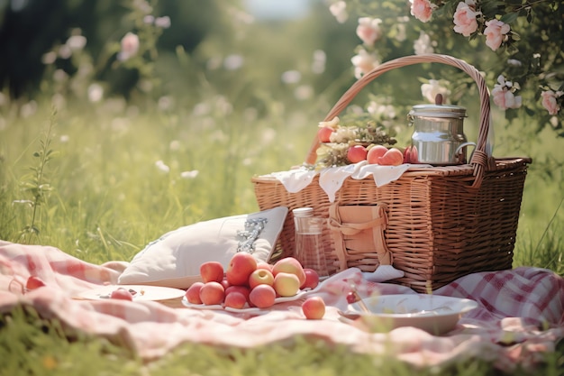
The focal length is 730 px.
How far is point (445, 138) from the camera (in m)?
2.939
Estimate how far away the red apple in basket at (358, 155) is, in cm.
311.7
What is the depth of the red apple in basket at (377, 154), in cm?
300.0
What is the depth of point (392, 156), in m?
2.906
